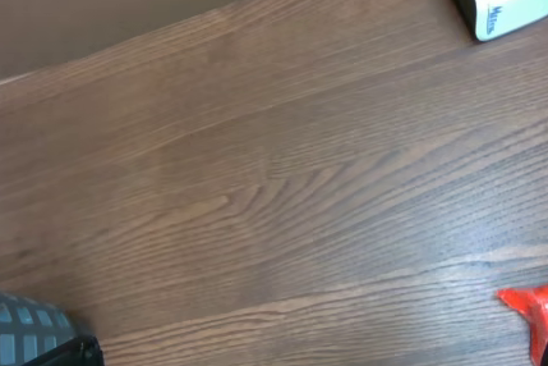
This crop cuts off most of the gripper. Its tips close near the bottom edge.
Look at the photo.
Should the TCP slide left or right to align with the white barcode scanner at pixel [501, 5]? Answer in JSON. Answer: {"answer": "right"}
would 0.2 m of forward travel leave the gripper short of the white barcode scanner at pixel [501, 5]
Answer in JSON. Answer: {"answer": true}
